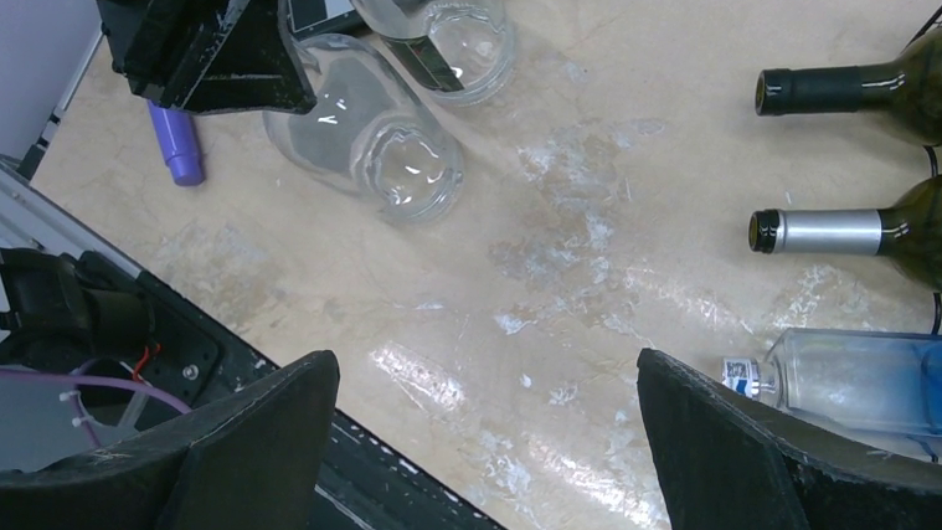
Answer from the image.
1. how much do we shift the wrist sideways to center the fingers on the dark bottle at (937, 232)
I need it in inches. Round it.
That's 10 in to the right.
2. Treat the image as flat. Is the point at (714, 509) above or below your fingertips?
In the image, the point at (714, 509) is below the fingertips.
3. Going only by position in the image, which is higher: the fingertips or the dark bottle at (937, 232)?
The dark bottle at (937, 232) is higher in the image.
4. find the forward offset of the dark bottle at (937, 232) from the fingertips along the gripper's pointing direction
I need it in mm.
Approximately 156 mm.
